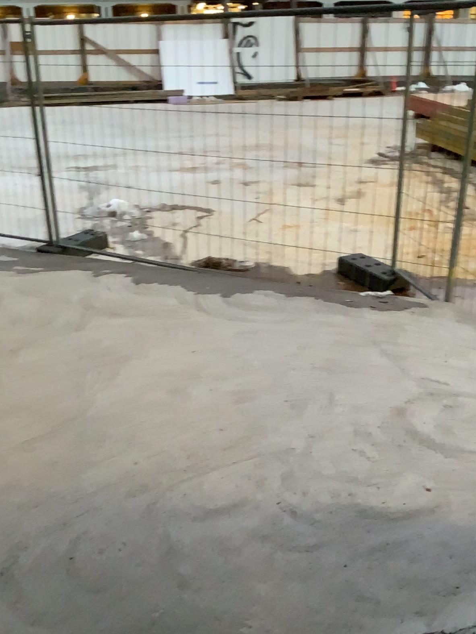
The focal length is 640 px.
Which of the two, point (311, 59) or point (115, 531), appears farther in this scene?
point (311, 59)

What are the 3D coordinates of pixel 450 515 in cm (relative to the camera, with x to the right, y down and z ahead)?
(69, 64, 205)

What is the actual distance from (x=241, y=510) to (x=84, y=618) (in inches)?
24.6

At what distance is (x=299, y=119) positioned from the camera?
417 centimetres

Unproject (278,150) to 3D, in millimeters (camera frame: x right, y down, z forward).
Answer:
(270, -1116, 4313)

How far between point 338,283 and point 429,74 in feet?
4.65

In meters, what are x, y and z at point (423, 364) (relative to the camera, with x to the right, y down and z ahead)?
(0.91, 0.24, 3.15)

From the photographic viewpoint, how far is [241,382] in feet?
10.0

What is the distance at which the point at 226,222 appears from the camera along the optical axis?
15.5ft

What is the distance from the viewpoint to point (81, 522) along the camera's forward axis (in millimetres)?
2096

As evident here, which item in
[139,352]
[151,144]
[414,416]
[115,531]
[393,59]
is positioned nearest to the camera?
[115,531]

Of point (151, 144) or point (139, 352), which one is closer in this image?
point (139, 352)

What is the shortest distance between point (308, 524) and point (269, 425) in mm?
665

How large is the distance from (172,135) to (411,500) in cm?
338

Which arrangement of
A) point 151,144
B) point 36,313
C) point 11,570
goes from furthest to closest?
point 151,144 → point 36,313 → point 11,570

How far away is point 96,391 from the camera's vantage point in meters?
3.03

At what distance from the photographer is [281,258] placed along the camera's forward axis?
4.63 m

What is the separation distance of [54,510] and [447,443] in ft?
4.83

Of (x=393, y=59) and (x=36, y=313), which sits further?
(x=36, y=313)

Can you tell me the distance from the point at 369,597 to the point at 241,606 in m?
0.35

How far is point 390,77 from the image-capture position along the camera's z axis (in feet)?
12.6

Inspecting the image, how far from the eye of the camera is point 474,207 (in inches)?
143

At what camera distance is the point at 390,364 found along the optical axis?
317cm
